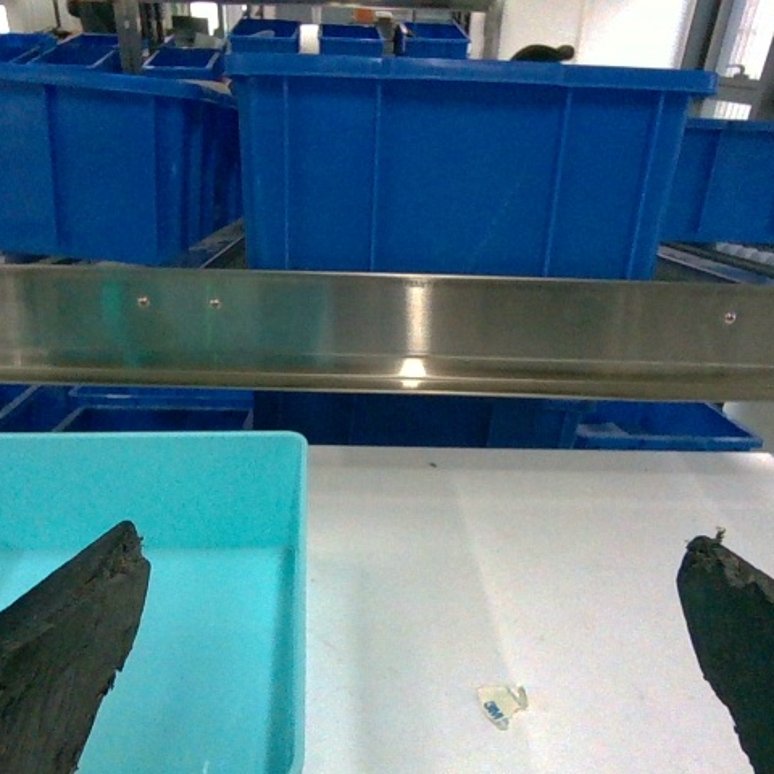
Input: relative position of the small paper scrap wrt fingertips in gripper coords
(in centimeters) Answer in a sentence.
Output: Along the gripper's own axes, the small paper scrap is offset from the fingertips by 7.4 centimeters right, 27.4 centimeters down and 16.1 centimeters forward.
